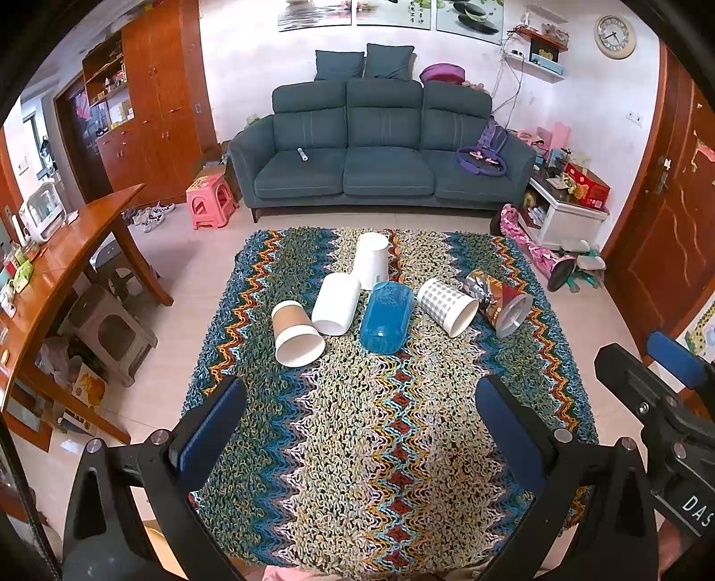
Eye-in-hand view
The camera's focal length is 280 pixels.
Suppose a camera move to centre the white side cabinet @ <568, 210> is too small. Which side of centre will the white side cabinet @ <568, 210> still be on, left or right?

right

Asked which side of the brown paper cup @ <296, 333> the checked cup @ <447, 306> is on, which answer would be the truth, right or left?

right

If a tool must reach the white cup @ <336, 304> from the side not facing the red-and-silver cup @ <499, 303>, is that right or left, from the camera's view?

left

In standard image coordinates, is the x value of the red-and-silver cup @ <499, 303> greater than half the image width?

yes

